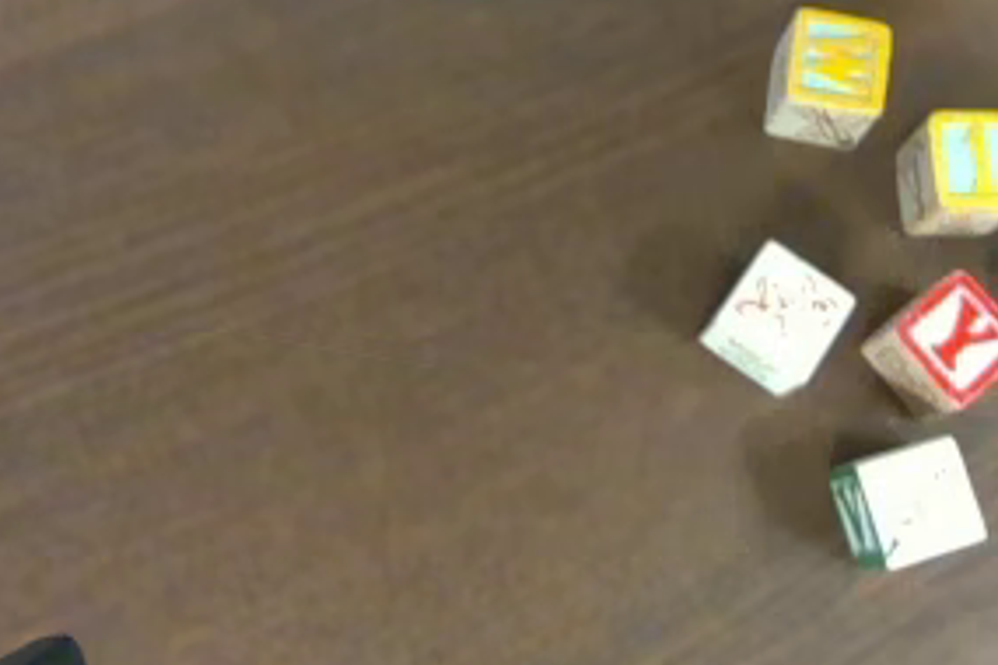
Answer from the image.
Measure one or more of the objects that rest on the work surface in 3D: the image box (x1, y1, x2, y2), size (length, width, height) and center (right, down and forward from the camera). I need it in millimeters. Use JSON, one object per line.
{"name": "wooden alphabet block", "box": [830, 438, 987, 570], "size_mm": [34, 31, 32], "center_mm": [115, 51, 319]}
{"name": "wooden alphabet block", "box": [700, 242, 854, 396], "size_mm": [34, 32, 32], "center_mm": [81, -1, 331]}
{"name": "wooden alphabet block", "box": [763, 7, 893, 150], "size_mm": [34, 33, 32], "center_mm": [101, -78, 348]}

